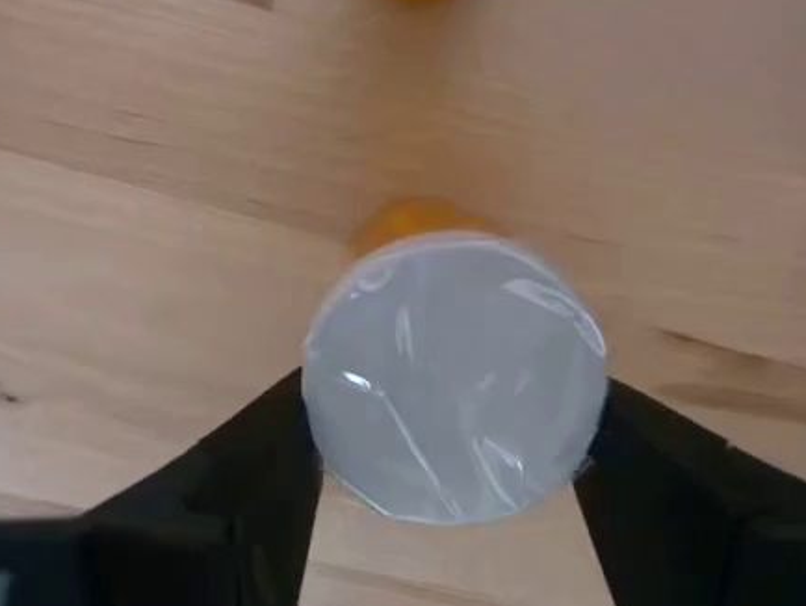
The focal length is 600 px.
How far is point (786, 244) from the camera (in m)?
0.15
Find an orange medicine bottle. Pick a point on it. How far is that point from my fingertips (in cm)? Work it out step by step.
Where the fingertips would meet: pixel (448, 385), depth ~ 10.9 cm
Orange medicine bottle: pixel (457, 376), depth ~ 8.6 cm
Forward = object depth - fingertip depth = 8.6 - 10.9 = -2.3 cm
Right of the fingertips ~ -0.1 cm
Down from the fingertips ~ -0.5 cm
Straight-line distance = sqrt(forward**2 + right**2 + down**2) = sqrt((-2.3)**2 + (-0.1)**2 + (-0.5)**2) = 2.4 cm
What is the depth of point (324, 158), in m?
0.14
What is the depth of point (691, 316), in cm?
15.4
